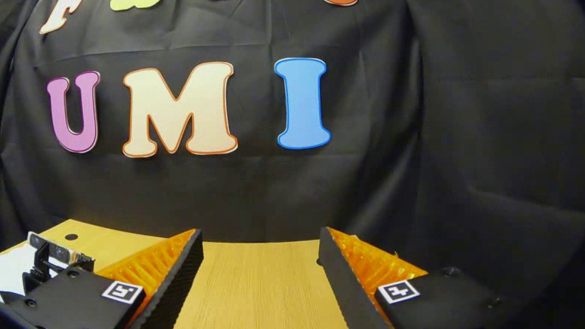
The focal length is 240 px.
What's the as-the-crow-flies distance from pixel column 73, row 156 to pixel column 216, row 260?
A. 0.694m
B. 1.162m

A

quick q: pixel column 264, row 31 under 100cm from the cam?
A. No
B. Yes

B

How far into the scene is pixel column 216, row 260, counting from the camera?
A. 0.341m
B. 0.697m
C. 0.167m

B

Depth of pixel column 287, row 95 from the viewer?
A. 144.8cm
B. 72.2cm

B

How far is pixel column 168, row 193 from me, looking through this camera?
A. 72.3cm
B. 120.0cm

A

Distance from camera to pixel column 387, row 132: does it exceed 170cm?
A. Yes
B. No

B

